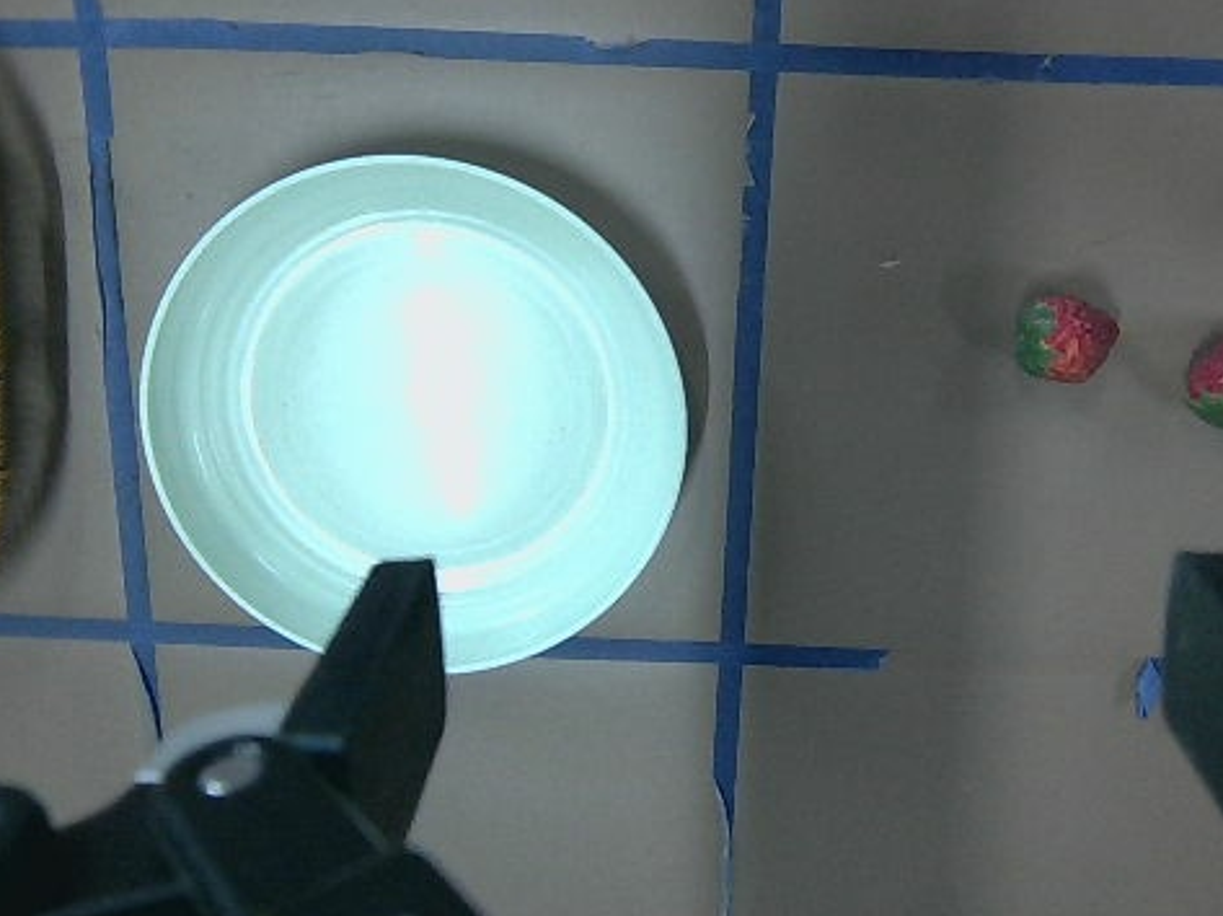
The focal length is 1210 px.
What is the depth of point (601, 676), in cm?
49.3
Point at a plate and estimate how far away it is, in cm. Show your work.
Position in the image: (402, 360)
Edges: (143, 363), (683, 455)
Apparent size = sqrt((683 - 143)**2 + (455 - 363)**2) = 548 px
Real size ~ 19.6 cm
Distance from the camera = focal length * real size / apparent size = 1210 * 19.6 / 548 = 43.3 cm
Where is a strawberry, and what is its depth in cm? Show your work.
Position in the image: (1063, 335)
Edges: (1017, 338), (1115, 338)
Apparent size = 1115 - 1017 = 98 px
Real size ~ 3.5 cm
Distance from the camera = focal length * real size / apparent size = 1210 * 3.5 / 98 = 43.2 cm
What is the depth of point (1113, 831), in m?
0.51
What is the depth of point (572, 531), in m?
0.46
